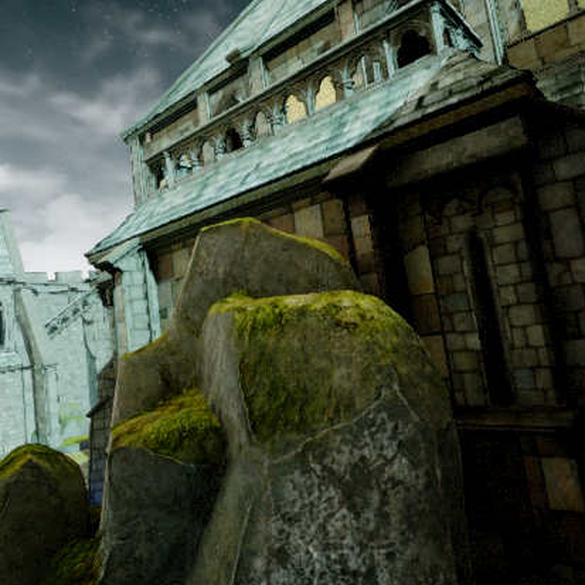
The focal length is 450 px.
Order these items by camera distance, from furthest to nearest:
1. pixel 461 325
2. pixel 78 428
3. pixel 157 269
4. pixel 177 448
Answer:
1. pixel 78 428
2. pixel 157 269
3. pixel 461 325
4. pixel 177 448

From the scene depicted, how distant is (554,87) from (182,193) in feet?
28.0

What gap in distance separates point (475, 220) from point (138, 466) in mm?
5026

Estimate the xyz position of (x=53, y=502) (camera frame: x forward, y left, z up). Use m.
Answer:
(6.81, 3.22, -2.82)

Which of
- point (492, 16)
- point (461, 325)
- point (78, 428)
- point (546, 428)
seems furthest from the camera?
point (78, 428)

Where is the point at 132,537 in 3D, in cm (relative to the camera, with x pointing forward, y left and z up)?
(426, 135, -210)

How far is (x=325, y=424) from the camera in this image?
11.4 feet

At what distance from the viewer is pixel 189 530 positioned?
411cm

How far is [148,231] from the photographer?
1100 centimetres

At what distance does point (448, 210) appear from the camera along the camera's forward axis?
21.0 feet

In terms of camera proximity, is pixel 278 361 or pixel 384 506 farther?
pixel 278 361

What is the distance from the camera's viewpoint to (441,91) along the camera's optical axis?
250 inches

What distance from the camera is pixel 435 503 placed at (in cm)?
334

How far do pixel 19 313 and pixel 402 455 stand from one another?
130ft

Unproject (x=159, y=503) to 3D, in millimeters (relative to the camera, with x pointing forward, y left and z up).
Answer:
(4154, 1107, -1779)

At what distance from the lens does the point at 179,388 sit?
5.75 m

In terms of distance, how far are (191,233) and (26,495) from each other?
18.1 ft

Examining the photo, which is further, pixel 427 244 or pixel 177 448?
pixel 427 244

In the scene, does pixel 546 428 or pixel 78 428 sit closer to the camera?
pixel 546 428

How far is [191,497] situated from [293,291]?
2.63m

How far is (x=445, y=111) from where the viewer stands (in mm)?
5881

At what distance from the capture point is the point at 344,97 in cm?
854

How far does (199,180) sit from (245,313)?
7.64 metres
